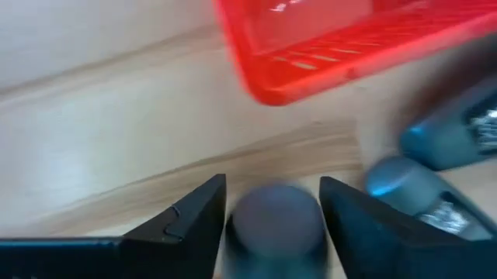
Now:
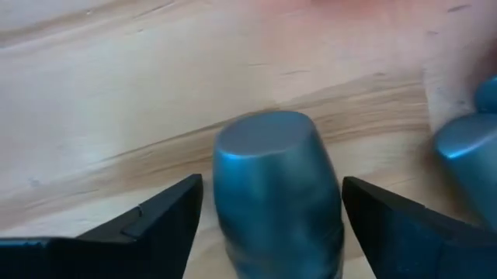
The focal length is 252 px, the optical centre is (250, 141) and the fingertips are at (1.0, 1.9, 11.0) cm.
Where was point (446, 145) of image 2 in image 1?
[375, 182]
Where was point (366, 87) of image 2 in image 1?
[306, 134]
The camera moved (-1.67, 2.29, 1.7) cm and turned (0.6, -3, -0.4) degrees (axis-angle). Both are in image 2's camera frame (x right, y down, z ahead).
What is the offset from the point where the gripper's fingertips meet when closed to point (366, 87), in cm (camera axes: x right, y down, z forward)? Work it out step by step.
In image 1: (306, 134)
Lens distortion: small
Without the rotation = (306, 134) rotated by (-0.6, 3, 0.4) degrees = (320, 137)
Disparity in y = 137 − 87 = 50 px
Pixels from centre = 137 − 141 = -4 px
Depth = (focal length × move down − pixels from centre × move ahead) ÷ disparity = (252 × 2.29 − (-4) × 1.7) ÷ 50 = (577.08 − (-6.8)) ÷ 50 = 583.88 ÷ 50 = 11.7 cm
Right of the camera = (x − centre x) × depth ÷ focal length = (366 − 250) × 11.7 ÷ 252 = 5.4 cm
Down from the camera = (y − centre y) × depth ÷ focal length = (87 − 141) × 11.7 ÷ 252 = -2.5 cm
Offset = (right, down, depth) − fingertips = (5.4, -2.5, 11.7) − (1.0, 1.9, 11.0) = (4.4, -4.4, 0.7) cm
If I closed now, would that point be between the fingertips? no
